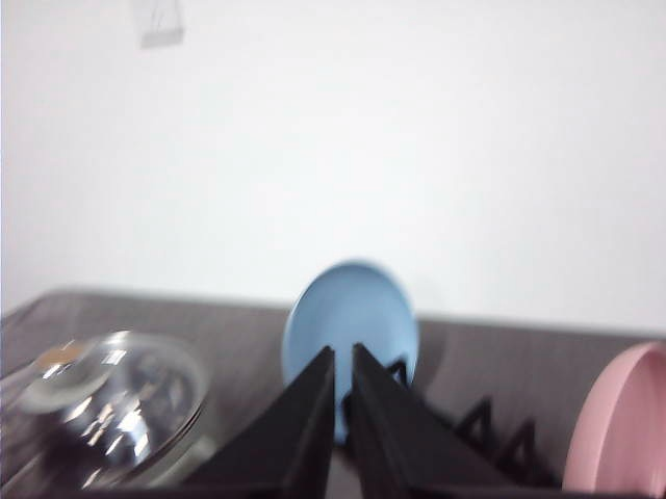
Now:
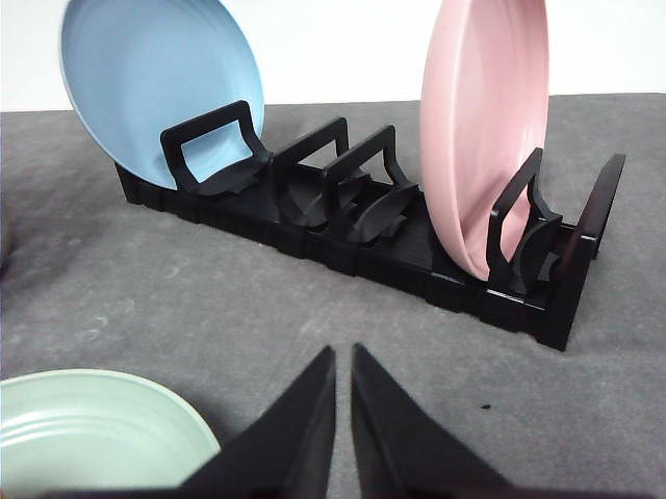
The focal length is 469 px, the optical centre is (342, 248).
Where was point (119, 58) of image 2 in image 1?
[319, 332]
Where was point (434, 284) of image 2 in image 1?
out of view
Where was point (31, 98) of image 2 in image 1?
[230, 290]
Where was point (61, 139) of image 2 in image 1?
[253, 340]
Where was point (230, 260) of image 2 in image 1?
out of view
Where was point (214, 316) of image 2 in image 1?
out of view
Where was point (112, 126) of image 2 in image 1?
hidden
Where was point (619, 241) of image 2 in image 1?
out of view
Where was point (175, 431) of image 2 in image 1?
out of view
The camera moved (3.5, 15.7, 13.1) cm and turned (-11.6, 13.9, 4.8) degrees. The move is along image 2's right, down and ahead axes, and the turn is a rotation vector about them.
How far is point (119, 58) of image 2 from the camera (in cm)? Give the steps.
Match in image 1: (319, 332)
Lens distortion: small
With the camera's turn undone = (319, 332) rotated by (11.6, -13.9, -4.8) degrees = (206, 244)
Disparity in y = 244 − 58 = 186 px
Pixels from centre = 244 − 248 = -4 px
Depth = (focal length × move down − pixels from centre × move ahead) / disparity = (469 × 15.7 − (-4) × 13.1) / 186 = (7363.3 − (-52.4)) / 186 = 7415.7 / 186 = 39.9 cm
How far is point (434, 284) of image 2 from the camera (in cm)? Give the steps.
Match in image 1: out of view, so can't triangulate
Estimated depth ≈ 30.6 cm
